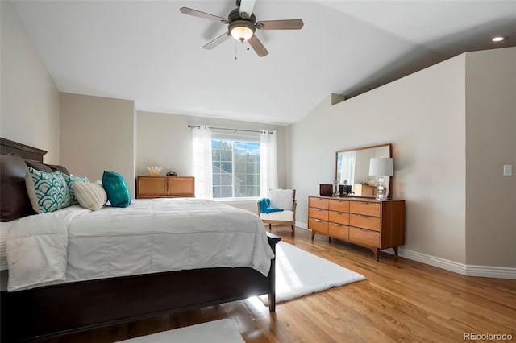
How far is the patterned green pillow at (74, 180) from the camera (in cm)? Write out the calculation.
Opposite edges: (71, 174), (71, 205)
True size ≈ 27.4 cm
Apparent size = 205 - 174 = 31 px
Focal length ≈ 250 px
Distance from the camera = focal length × true size / apparent size = 250 × 27.4 / 31 = 221.0 cm
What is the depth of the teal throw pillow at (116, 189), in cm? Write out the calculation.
Opposite edges: (109, 171), (122, 207)
True size ≈ 37.4 cm
Apparent size = √((122 - 109)² + (207 - 171)²) = 38 px
Distance from the camera = focal length × true size / apparent size = 250 × 37.4 / 38 = 246.1 cm
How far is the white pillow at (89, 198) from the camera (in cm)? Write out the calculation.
Opposite edges: (74, 196), (107, 196)
True size ≈ 26.1 cm
Apparent size = 107 - 74 = 33 px
Distance from the camera = focal length × true size / apparent size = 250 × 26.1 / 33 = 197.7 cm
